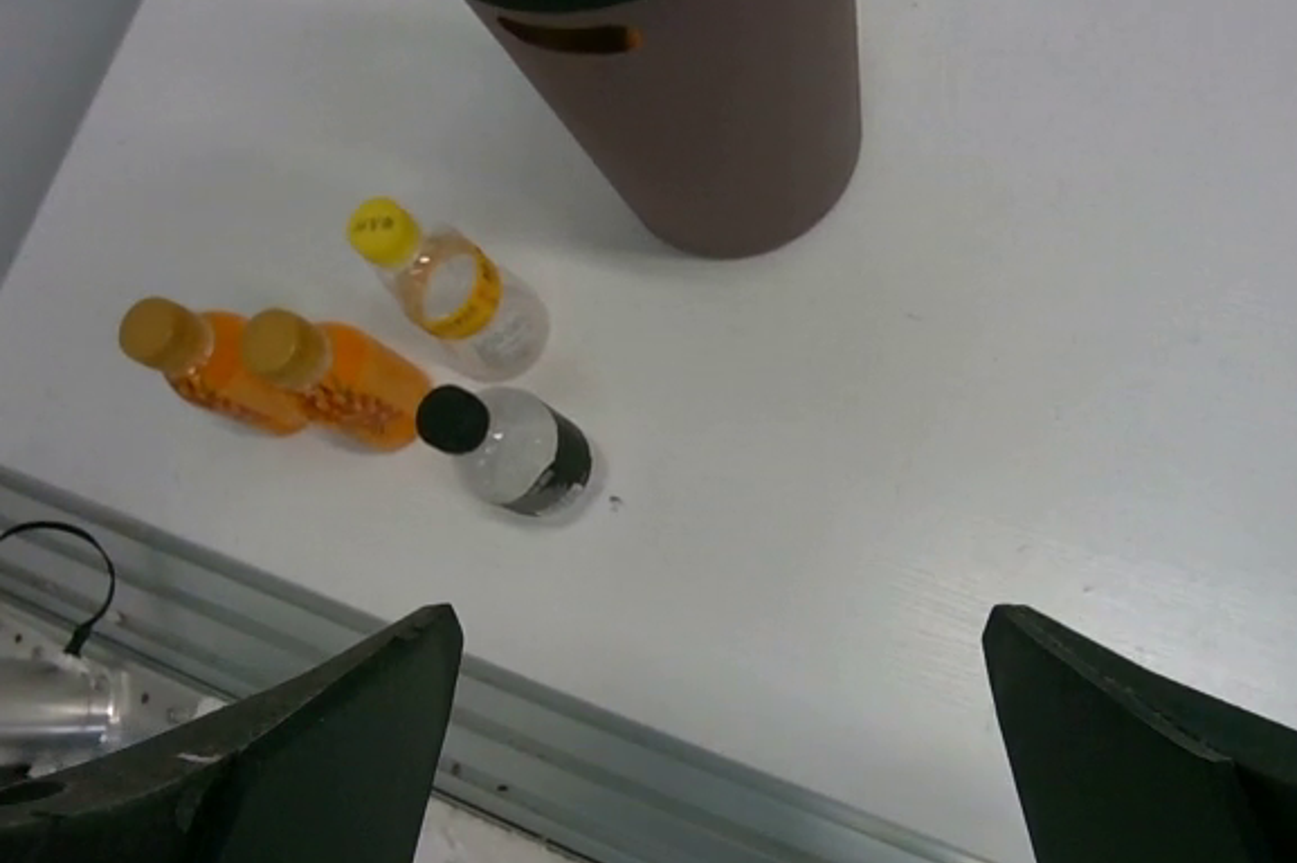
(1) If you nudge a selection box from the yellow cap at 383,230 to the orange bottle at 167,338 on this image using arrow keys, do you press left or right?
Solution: left
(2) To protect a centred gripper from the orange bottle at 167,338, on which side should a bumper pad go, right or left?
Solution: left
